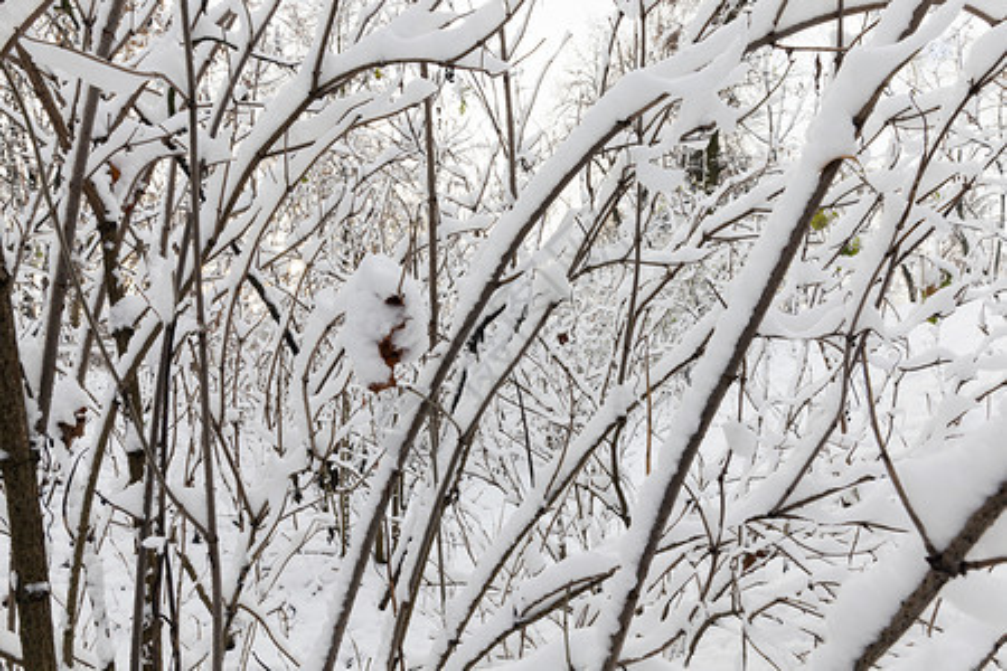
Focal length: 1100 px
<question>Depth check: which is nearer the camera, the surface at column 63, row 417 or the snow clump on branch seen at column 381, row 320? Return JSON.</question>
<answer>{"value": "snow clump on branch seen at column 381, row 320"}</answer>
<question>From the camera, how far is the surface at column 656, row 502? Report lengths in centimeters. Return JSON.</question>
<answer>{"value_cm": 91.0}</answer>
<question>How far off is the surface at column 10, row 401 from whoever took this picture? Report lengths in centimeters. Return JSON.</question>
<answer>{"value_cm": 109.3}</answer>
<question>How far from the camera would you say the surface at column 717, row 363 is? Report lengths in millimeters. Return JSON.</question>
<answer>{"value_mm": 886}</answer>
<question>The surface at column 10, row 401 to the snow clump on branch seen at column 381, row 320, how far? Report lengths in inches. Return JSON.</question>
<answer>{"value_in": 15.1}</answer>
